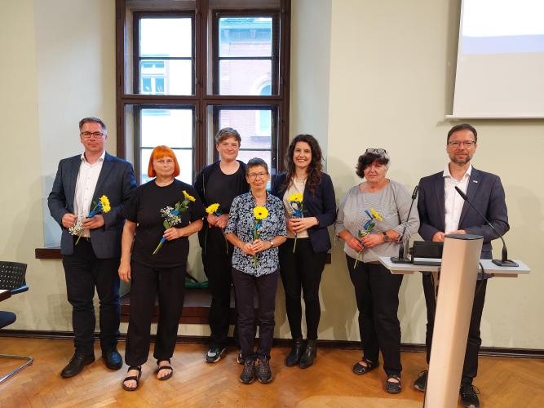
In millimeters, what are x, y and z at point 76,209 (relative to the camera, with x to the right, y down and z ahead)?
(-1379, 37, 2668)

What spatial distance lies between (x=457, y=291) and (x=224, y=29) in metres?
3.55

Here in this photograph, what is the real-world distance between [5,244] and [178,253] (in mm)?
1817

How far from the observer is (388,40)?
115 inches

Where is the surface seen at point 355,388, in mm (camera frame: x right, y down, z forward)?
(550, 1216, 2504)

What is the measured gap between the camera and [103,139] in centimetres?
266

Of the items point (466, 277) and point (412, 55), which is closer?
point (466, 277)

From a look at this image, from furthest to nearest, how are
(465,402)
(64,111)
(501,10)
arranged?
1. (64,111)
2. (501,10)
3. (465,402)

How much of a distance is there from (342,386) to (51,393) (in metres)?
1.87

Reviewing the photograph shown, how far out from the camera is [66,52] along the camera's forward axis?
332 centimetres

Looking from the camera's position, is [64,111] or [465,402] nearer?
[465,402]

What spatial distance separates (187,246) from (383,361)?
1577 millimetres

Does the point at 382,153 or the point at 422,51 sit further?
the point at 422,51

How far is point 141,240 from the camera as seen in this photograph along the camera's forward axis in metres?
2.41

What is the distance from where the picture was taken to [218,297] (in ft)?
9.11

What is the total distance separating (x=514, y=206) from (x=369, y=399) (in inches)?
71.3

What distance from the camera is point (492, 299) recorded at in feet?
9.82

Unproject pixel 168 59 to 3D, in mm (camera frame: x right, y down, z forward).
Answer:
(-1076, -1495, 3936)

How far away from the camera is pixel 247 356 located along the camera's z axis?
8.34 feet

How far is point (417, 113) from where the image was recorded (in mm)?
2932

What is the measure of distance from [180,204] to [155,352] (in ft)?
3.55

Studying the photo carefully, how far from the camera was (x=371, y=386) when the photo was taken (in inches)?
99.3

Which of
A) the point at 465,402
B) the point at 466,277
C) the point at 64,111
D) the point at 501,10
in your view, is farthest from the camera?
the point at 64,111
